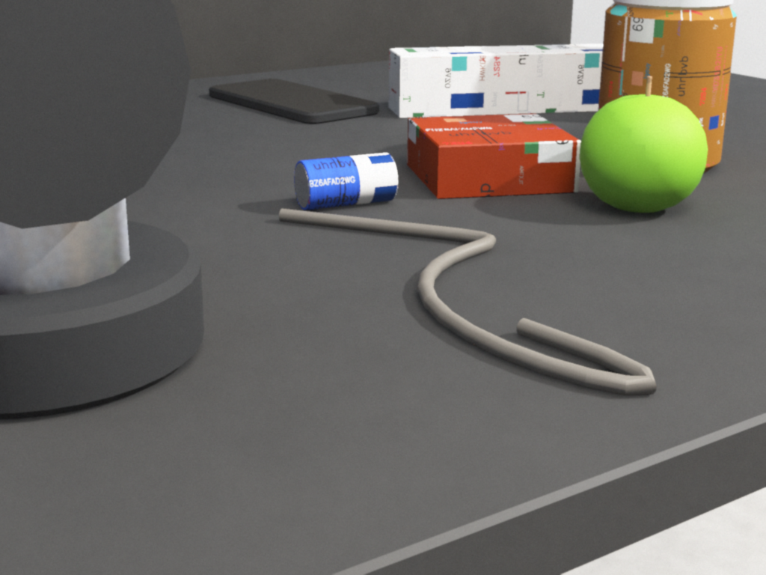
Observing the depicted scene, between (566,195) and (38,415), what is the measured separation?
35.2 centimetres

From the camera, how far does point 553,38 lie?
47.32 inches

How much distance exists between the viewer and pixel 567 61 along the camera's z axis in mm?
839

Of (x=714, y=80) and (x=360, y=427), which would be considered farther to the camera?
(x=714, y=80)

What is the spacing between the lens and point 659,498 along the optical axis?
35.5 centimetres

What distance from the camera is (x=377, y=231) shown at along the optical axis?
0.56 m

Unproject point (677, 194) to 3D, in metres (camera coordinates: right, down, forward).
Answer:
(0.150, -0.048, 0.580)

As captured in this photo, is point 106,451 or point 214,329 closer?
point 106,451

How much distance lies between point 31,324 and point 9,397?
0.03 meters

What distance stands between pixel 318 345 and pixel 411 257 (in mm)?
113

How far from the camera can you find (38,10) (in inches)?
13.29

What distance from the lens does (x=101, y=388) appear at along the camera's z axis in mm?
374

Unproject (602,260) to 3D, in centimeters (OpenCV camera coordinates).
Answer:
(10.2, -1.3, 52.7)

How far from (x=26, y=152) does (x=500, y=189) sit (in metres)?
0.33

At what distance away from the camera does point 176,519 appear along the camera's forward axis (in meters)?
0.31

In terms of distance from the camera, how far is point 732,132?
792mm
